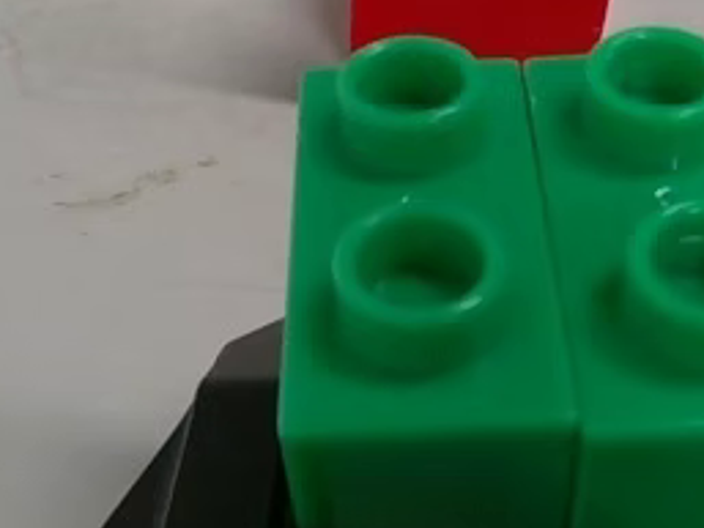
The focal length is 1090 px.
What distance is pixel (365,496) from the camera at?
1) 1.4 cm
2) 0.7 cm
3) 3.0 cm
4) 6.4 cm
4
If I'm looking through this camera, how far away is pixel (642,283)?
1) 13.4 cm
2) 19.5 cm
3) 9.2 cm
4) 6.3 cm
4
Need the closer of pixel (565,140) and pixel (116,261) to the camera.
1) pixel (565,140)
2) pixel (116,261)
1
